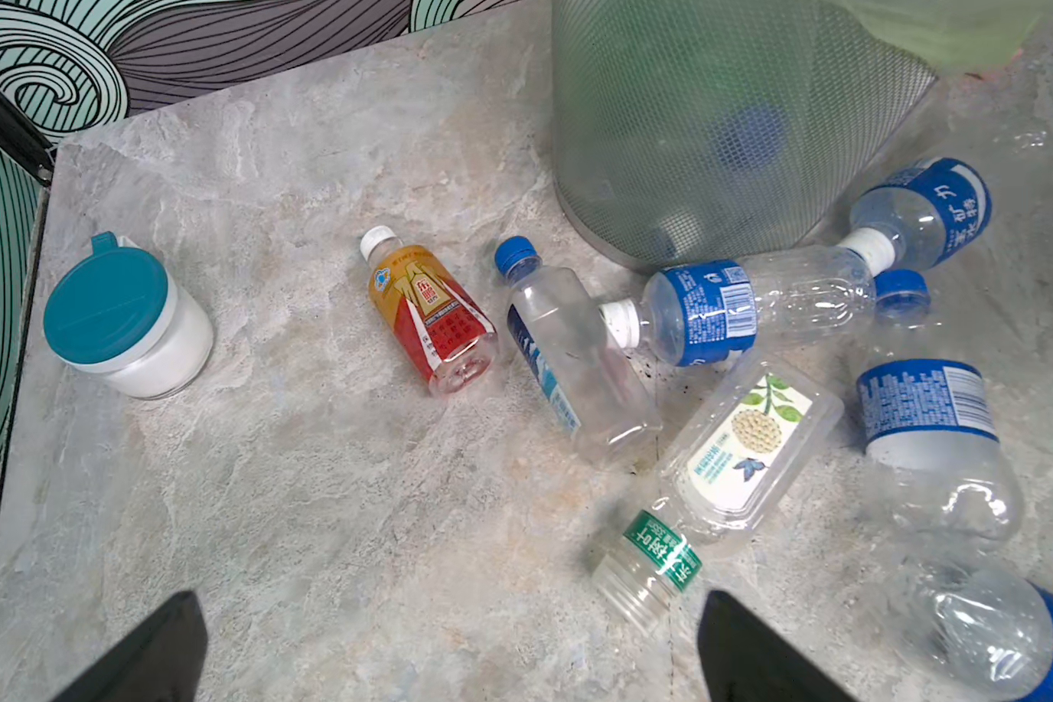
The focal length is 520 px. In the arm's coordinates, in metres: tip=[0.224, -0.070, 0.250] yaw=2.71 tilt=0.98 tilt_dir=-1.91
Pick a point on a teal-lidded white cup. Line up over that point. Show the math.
Teal-lidded white cup: pixel (125, 321)
Going straight down, the gripper lands at: (500, 622)
Offset right in the picture ≈ -0.239 m
Offset up in the picture ≈ 0.166 m
Picture right, in the arm's axes = (cos(yaw), sin(yaw)) = (cos(2.71), sin(2.71)) = (-0.908, 0.418)
Picture up, in the arm's axes = (-sin(yaw), cos(yaw)) = (-0.418, -0.908)
Move = offset right * picture right + offset up * picture up = -0.239 * (-0.908, 0.418) + 0.166 * (-0.418, -0.908) = (0.148, -0.251) m
Goal = tip + move = (0.224, -0.070) + (0.148, -0.251) = (0.372, -0.321) m
Distance to move = sqrt(0.148^2 + (-0.251)^2) = 0.291 m
Already lined up (within 0.02 m)? 0.291 >= 0.02, so no
